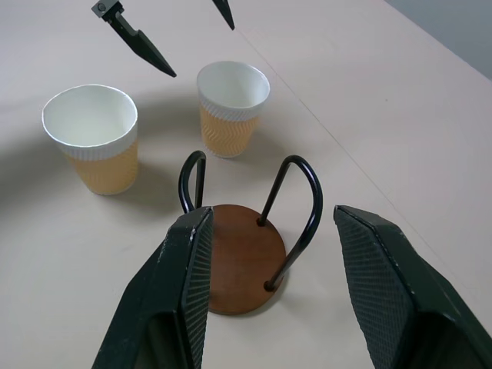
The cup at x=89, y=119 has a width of 6.9 centimetres.
